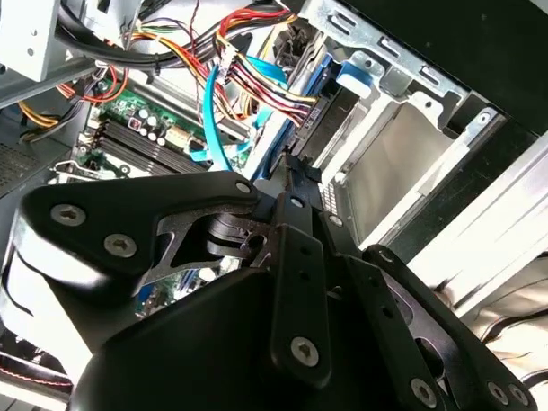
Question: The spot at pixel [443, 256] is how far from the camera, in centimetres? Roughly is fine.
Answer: 42 centimetres

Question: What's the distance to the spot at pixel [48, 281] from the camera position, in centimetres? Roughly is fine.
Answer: 7 centimetres

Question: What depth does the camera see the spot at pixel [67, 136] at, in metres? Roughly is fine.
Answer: 0.37 metres

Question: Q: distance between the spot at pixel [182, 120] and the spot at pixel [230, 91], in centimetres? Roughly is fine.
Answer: 6 centimetres

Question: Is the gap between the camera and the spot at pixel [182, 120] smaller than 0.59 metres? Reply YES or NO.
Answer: YES

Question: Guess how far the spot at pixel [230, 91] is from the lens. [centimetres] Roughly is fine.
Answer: 33 centimetres

